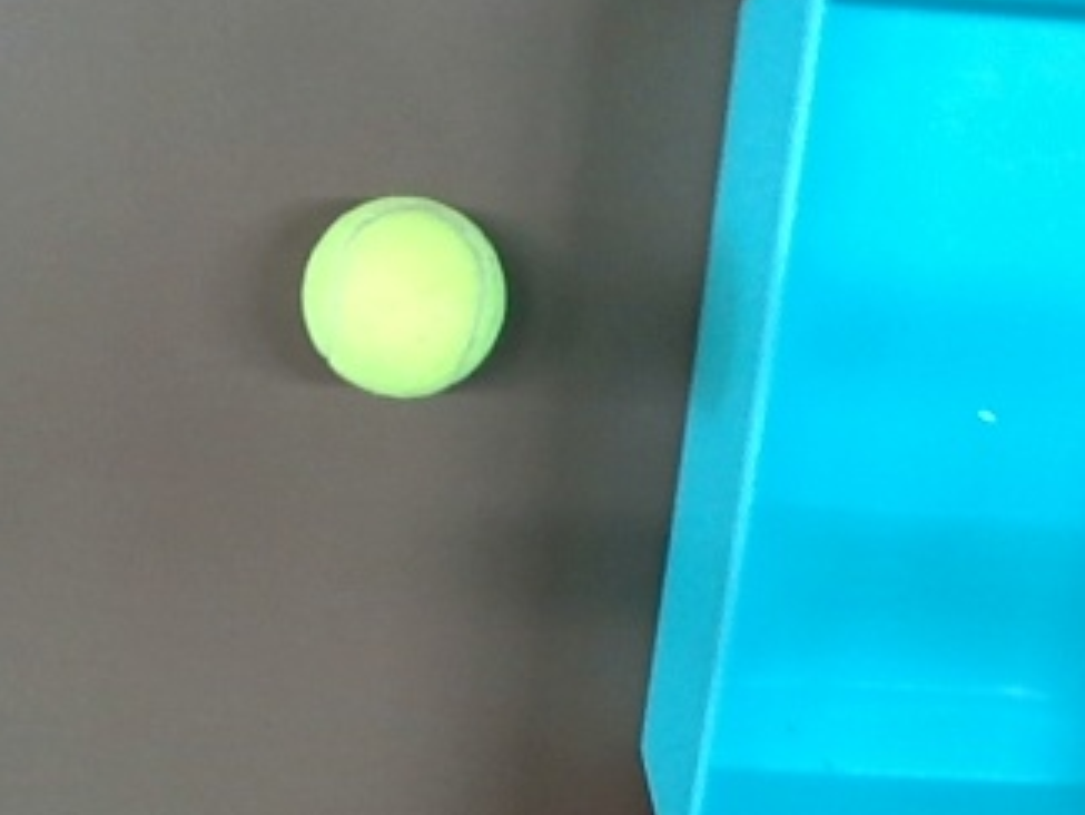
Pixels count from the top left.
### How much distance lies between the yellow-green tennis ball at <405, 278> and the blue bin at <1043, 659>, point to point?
30.6cm.

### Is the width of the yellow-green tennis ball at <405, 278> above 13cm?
No.

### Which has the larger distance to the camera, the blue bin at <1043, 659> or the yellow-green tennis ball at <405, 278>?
The blue bin.

